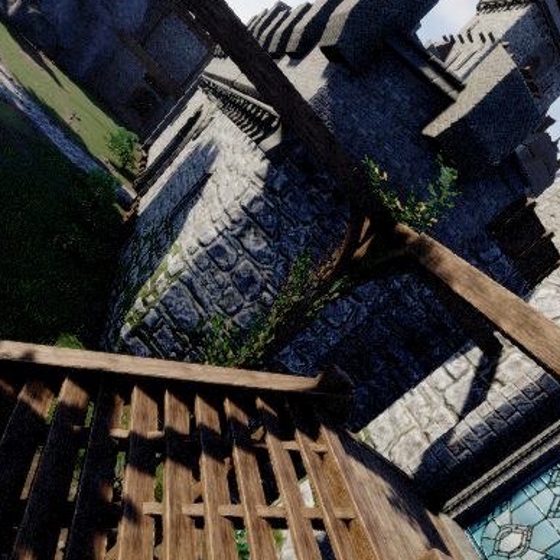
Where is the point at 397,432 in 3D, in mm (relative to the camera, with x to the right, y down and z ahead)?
(2383, 3096, 8990)

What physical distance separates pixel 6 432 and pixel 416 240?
534 cm

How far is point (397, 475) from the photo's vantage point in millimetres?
7121

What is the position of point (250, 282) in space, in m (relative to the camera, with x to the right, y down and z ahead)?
(-0.75, 0.11, 11.82)

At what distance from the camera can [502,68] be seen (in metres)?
9.60

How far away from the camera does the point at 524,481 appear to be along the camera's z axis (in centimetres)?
688

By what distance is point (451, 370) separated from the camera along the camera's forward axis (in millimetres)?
9140

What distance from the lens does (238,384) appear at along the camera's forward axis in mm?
5891

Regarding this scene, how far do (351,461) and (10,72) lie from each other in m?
31.9

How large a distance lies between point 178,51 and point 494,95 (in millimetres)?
50269

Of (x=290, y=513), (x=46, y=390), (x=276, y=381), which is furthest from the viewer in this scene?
(x=276, y=381)

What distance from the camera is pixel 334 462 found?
5.25 metres

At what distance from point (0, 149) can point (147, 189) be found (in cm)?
794

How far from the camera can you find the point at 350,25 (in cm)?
1068

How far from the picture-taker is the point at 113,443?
4681 millimetres

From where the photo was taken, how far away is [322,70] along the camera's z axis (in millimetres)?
12138

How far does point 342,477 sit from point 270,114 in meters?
11.1

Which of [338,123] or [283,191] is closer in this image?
[338,123]

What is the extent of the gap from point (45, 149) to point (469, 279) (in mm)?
22542

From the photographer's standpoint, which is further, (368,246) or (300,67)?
(300,67)

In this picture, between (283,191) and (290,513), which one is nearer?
(290,513)

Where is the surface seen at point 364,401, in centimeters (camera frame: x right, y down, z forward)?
(237, 345, 1259)

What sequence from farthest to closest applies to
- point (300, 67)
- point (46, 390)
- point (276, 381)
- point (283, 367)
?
point (300, 67), point (283, 367), point (276, 381), point (46, 390)
